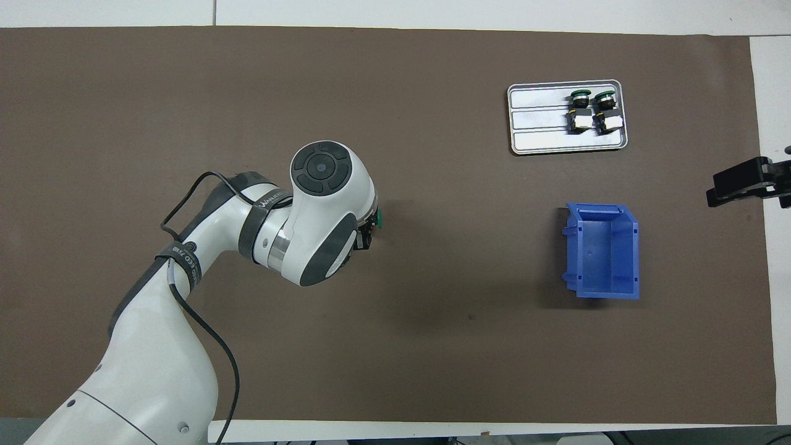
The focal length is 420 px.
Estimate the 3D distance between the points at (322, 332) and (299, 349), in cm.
5.6
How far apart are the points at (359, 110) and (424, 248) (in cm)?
31.3
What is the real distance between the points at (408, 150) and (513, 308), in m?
0.382
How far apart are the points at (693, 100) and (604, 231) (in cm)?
33.8
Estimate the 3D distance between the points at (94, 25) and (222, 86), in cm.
30.5
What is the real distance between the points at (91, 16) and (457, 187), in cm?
84.9
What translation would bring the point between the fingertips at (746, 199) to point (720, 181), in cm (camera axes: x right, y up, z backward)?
-7.0, 1.7, 5.0
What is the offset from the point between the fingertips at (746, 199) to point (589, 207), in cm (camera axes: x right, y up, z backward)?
-4.6, 0.2, -31.5
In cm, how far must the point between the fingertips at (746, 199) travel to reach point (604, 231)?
33.6
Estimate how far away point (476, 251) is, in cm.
84.9
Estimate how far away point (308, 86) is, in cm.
88.0
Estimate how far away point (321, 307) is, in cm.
84.1
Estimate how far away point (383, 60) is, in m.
0.883
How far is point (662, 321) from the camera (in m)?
0.840
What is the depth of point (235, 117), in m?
0.874
